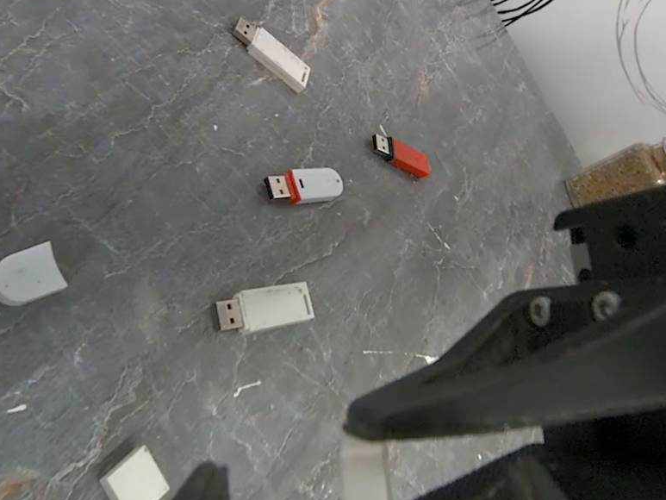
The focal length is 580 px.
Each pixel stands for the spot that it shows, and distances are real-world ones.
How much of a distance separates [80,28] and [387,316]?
0.712 feet

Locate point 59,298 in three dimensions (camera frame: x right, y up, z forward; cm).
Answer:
(-10.1, -1.5, 22.8)

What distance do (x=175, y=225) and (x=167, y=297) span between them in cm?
3.2

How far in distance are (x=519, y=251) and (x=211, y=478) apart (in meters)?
0.431

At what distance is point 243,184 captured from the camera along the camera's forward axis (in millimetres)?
304

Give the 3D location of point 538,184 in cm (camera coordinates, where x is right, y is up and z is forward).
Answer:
(20.4, 6.1, 55.6)

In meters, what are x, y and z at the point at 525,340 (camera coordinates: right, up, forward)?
(0.051, -0.021, 0.152)

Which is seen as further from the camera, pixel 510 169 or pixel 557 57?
pixel 557 57

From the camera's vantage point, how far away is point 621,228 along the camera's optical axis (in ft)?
0.520

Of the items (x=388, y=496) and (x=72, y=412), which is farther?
(x=72, y=412)

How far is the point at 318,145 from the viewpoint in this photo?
35.5cm

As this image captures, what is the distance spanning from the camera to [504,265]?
18.04 inches

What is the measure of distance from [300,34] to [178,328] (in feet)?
0.686

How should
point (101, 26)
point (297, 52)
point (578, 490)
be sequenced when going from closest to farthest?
point (578, 490) → point (101, 26) → point (297, 52)

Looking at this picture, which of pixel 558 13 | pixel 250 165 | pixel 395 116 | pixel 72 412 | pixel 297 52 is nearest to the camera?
pixel 72 412

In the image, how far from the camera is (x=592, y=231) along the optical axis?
0.167 metres

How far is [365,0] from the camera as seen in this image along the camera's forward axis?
0.451 m

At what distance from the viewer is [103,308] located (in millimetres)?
238

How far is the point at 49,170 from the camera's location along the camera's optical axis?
23.9 cm

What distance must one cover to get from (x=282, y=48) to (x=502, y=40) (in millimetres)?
376

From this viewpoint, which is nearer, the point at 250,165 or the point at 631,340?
the point at 631,340

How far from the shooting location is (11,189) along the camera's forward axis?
22.6cm

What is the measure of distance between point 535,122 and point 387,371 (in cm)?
38.2
